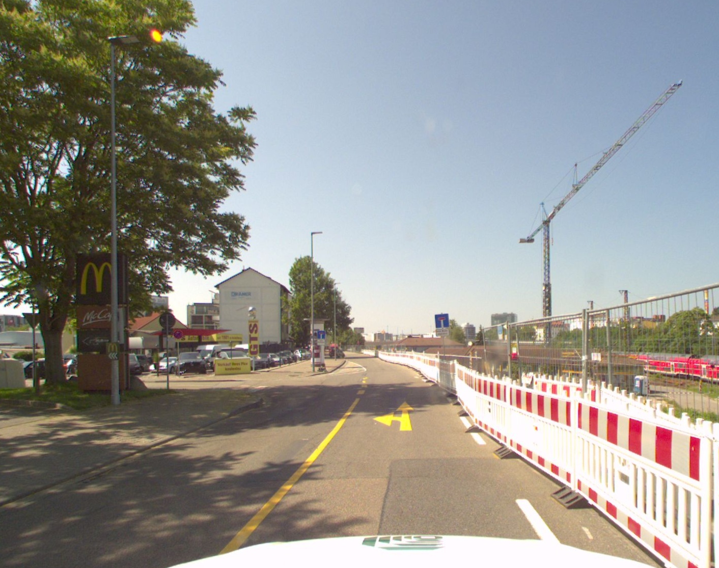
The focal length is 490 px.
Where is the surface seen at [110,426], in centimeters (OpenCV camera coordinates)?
(-515, 297, 1044)

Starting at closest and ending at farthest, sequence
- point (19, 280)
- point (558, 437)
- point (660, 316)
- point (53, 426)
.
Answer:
point (660, 316) < point (558, 437) < point (53, 426) < point (19, 280)

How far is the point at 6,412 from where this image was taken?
12674mm

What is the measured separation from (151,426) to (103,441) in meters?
1.66

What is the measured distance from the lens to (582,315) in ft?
19.3

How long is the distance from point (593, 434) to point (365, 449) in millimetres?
3884

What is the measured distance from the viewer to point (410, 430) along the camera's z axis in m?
9.16

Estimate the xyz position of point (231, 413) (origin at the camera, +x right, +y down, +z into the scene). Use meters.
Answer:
(-3.34, 3.43, 13.09)

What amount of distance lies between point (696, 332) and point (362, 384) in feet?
61.6

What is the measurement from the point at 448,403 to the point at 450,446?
5999mm

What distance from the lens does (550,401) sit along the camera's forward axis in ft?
18.2

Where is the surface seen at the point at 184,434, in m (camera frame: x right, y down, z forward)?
(-3.54, 3.05, 10.07)

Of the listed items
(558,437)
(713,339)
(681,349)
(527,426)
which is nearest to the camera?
(713,339)

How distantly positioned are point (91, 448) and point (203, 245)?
12346mm

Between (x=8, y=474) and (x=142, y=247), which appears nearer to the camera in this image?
(x=8, y=474)

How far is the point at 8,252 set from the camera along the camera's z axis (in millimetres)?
15610

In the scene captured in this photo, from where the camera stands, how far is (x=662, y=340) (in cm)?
390

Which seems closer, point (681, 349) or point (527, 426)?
point (681, 349)

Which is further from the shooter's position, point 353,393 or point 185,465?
point 353,393

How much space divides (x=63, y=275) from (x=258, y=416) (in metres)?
7.77

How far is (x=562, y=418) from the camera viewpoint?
495 cm

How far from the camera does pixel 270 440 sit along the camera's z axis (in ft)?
29.2

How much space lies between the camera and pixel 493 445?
7.34 m
